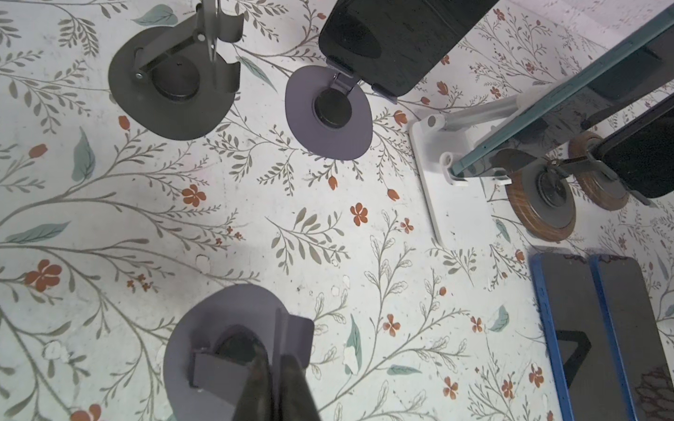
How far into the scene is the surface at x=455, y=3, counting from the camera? 176 millimeters
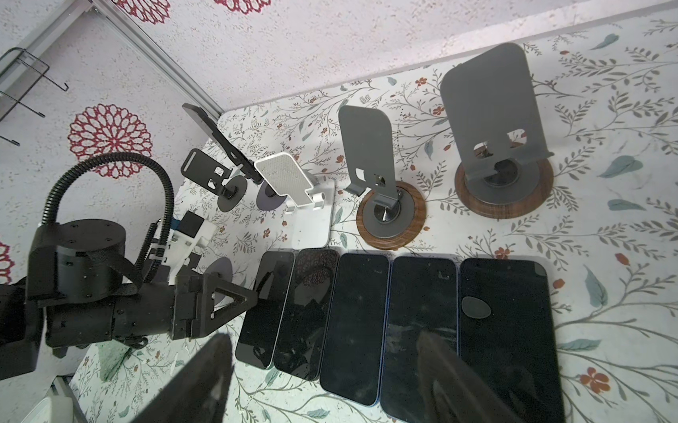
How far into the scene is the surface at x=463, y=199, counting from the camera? 320 millimeters
